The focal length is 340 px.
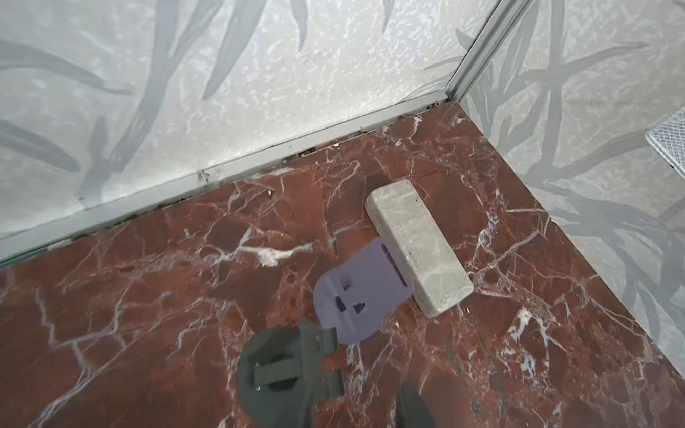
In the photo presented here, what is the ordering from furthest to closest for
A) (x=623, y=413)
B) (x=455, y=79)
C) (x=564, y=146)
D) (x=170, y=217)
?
(x=455, y=79) > (x=564, y=146) > (x=623, y=413) > (x=170, y=217)

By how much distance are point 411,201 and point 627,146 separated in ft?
1.120

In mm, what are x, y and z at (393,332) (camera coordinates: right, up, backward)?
(60, -127, -398)

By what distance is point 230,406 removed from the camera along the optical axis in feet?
1.066

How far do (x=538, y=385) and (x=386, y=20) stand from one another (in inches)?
18.20

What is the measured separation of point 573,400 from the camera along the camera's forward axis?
419 millimetres

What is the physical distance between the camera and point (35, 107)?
0.277m

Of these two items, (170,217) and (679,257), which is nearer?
(170,217)

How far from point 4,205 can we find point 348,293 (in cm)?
32.7

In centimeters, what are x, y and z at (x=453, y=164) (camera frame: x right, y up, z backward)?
(18.0, 7.6, -54.9)

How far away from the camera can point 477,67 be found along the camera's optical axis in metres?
0.601

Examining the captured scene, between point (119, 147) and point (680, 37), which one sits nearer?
point (119, 147)

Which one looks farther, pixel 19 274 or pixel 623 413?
pixel 623 413

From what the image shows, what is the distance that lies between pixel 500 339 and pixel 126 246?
1.449ft

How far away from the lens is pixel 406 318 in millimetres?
410

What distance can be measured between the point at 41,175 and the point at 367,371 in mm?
361

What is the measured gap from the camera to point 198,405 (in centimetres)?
31.9

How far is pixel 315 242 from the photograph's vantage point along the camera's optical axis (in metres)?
0.422

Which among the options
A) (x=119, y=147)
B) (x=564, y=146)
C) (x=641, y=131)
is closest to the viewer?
(x=119, y=147)

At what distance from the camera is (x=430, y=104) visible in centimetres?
62.9

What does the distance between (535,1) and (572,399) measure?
20.90 inches

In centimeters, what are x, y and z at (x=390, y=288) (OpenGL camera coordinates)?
(4.5, -6.4, -31.7)

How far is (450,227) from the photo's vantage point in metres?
0.489
